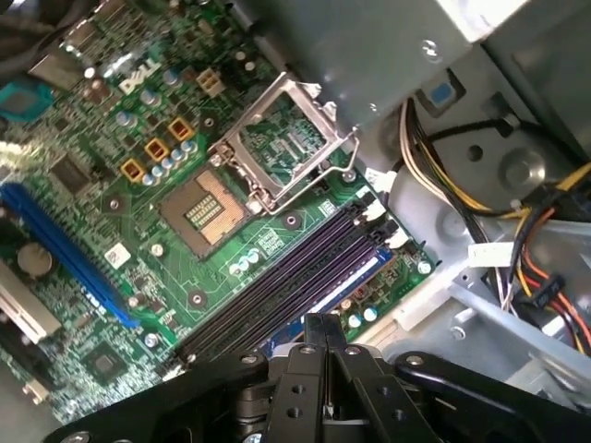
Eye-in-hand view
Prompt: camera to the spot at pixel (319, 51) longer than camera to the spot at pixel (434, 155)? (Y/N)
Response: N.

Prompt: how far is the spot at pixel (434, 155) from the spot at pixel (319, 51) in real life
Use a full sentence.
Response: As the crow flies, the spot at pixel (319, 51) to the spot at pixel (434, 155) is 0.098 meters.

Prompt: How far is the spot at pixel (374, 238) located from the spot at pixel (193, 264)? Use a full sentence.
Response: The spot at pixel (193, 264) lies at a distance from the spot at pixel (374, 238) of about 0.109 meters.

Prompt: From where this photo was taken, how far away is the spot at pixel (374, 238)? Use a full sentence.
Response: The spot at pixel (374, 238) appears at a camera distance of 0.208 meters.

Prompt: I'd like the distance from the camera to the spot at pixel (560, 158). Use a full sentence.
Response: Relative to the camera, the spot at pixel (560, 158) sits at a depth of 0.225 meters.

Prompt: How far is it from the spot at pixel (80, 395) over to the spot at pixel (560, 158)? Use a full sentence.
Response: As the crow flies, the spot at pixel (80, 395) to the spot at pixel (560, 158) is 0.336 meters.

Prompt: Give me the range from the camera to the spot at pixel (367, 297). Use a full sentence.
Response: Along the camera's viewing axis, the spot at pixel (367, 297) is 0.223 meters out.

Prompt: Compute the depth of the spot at pixel (80, 395) in camera coordinates. Use a full sentence.
Response: The spot at pixel (80, 395) is at a depth of 0.228 meters.

